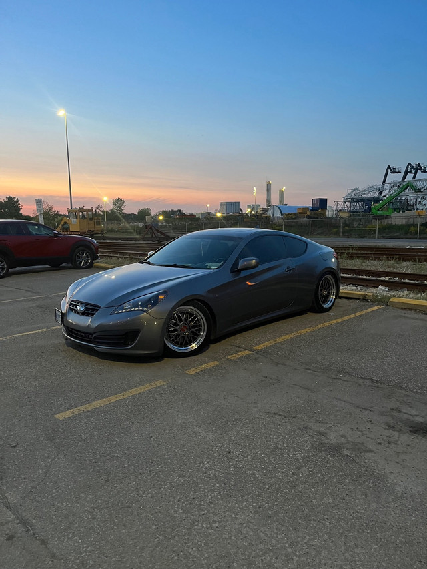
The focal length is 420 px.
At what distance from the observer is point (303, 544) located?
81.6 inches

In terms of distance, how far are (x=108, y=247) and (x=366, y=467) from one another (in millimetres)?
21295

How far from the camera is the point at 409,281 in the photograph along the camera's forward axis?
9.31 m

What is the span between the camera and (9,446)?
3000mm

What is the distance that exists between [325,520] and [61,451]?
179 centimetres

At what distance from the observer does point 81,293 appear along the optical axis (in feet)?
16.5

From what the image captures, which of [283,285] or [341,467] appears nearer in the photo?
[341,467]

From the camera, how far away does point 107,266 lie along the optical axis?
14.2m

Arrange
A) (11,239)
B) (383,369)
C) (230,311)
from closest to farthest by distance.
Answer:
(383,369) < (230,311) < (11,239)

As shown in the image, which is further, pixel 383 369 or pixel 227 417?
pixel 383 369

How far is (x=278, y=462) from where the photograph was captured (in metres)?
2.76

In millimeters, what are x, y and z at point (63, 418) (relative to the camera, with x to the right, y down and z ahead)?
(-1224, 1091, 3418)

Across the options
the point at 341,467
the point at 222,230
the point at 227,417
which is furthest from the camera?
the point at 222,230

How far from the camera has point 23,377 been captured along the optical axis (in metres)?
4.36

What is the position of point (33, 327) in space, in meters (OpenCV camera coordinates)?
(-2.74, 0.65, 6.41)

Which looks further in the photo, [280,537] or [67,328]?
[67,328]

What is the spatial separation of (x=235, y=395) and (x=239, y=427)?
0.59 metres

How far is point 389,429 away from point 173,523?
1834mm

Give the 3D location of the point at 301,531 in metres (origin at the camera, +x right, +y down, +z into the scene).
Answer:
(0.45, 1.27, 2.16)

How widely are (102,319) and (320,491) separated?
2.87 meters

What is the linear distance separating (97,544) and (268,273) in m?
4.16

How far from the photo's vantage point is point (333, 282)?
704cm

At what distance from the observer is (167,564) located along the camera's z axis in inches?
77.6
